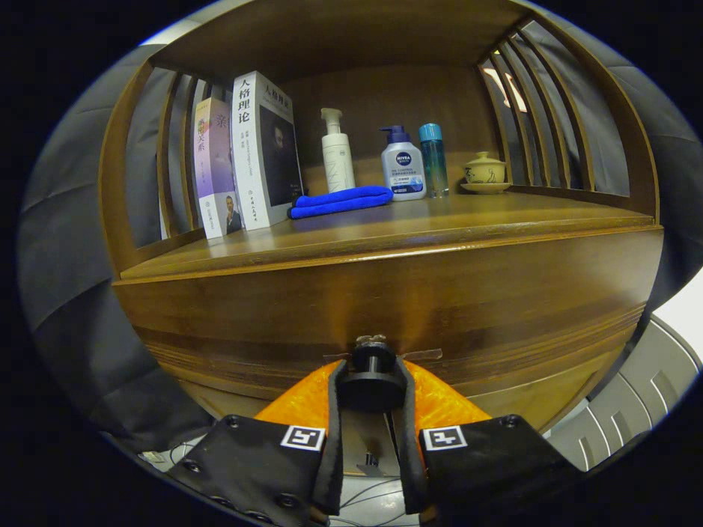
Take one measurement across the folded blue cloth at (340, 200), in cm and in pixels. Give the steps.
True span ≈ 13.4 cm
Opposite edges: (291, 209), (392, 192)
Span in pixels = √((392 − 291)² + (209 − 192)²) = 102 px
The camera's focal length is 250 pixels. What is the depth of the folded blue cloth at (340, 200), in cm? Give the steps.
Distance = focal length × true span / span in pixels = 250 × 13.4 / 102 = 32.8 cm
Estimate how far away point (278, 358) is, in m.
0.152
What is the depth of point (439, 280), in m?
0.126
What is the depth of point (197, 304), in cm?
14.4
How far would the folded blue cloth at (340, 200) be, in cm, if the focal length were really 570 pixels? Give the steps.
Distance = focal length × true span / span in pixels = 570 × 13.4 / 102 = 74.9 cm
